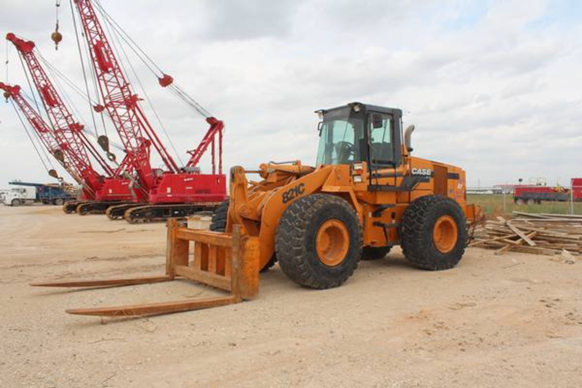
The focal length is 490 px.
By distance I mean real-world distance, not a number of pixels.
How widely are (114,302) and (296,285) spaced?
2.47 meters

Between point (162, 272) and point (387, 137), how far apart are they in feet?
15.0

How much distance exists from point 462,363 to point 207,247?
407 centimetres

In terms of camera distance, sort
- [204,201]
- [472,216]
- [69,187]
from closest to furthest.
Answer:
[472,216], [204,201], [69,187]

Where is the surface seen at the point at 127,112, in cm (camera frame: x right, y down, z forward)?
(-916, -456, 2748)

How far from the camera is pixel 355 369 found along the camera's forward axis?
4.01 m

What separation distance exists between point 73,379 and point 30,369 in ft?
1.63

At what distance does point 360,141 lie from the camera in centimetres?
809

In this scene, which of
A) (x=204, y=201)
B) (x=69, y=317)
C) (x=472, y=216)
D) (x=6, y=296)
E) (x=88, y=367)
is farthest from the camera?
(x=204, y=201)

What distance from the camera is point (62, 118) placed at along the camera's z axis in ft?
116

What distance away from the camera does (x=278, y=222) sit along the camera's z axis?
686 cm

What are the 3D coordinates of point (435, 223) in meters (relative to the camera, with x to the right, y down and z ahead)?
(2.46, 0.50, 8.38)

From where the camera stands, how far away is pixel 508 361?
13.7ft

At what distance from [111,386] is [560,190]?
3624cm

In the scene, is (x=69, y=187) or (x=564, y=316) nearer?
(x=564, y=316)

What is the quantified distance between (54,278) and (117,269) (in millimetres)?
1154

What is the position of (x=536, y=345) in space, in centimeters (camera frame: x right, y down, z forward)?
(228, 141, 457)

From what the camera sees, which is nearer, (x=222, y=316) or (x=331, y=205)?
(x=222, y=316)

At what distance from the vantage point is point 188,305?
5.65 m

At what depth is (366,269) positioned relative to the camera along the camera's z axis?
8805mm

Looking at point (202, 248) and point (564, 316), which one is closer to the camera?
point (564, 316)

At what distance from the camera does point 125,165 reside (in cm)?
2809

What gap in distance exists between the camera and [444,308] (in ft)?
19.4
